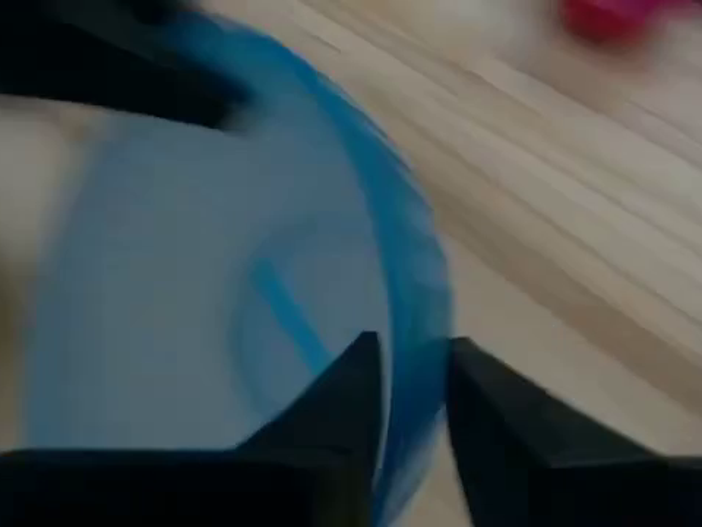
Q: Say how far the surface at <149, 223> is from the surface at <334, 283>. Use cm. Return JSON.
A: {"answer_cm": 8.7}
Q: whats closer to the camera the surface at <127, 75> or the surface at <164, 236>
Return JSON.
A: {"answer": "surface at <127, 75>"}
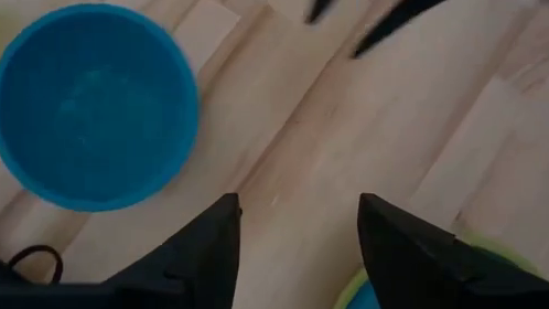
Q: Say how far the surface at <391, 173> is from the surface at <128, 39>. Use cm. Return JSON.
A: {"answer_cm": 26.3}
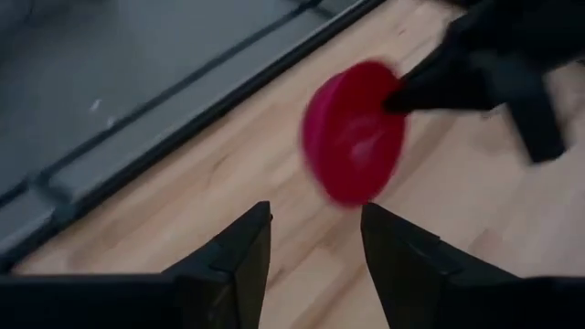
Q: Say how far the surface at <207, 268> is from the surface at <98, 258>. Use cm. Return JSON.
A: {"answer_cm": 40.4}
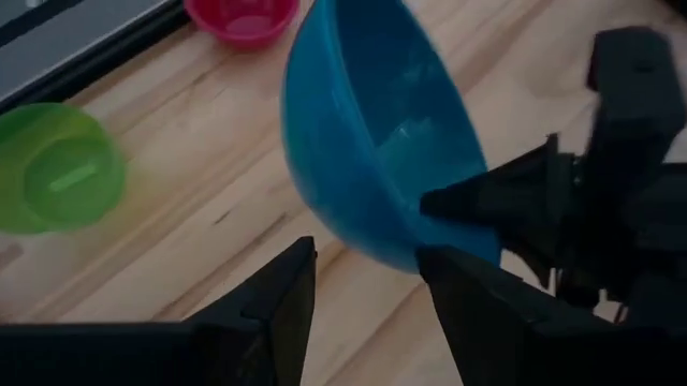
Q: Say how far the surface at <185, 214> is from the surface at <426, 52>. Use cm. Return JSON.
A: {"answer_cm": 26.8}
